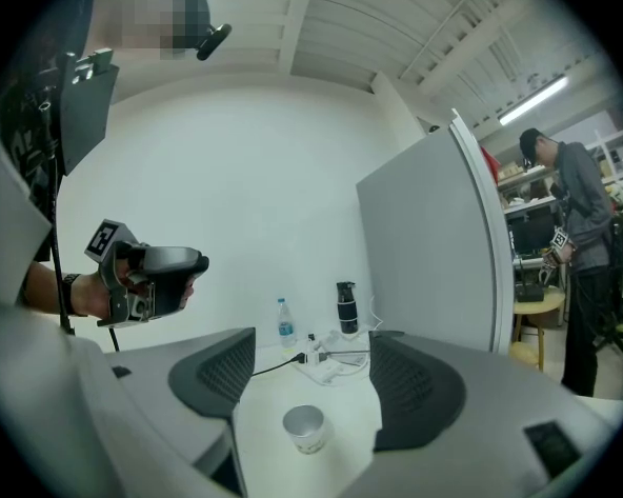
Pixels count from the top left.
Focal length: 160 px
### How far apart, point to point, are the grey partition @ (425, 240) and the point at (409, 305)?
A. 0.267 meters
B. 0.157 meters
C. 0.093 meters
A

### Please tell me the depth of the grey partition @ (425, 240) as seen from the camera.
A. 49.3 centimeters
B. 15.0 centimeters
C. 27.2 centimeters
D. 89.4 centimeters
A

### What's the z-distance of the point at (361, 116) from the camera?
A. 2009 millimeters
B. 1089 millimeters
B

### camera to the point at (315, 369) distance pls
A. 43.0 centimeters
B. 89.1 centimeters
A

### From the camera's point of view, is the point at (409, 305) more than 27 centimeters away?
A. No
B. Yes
B

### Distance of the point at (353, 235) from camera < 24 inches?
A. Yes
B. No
B

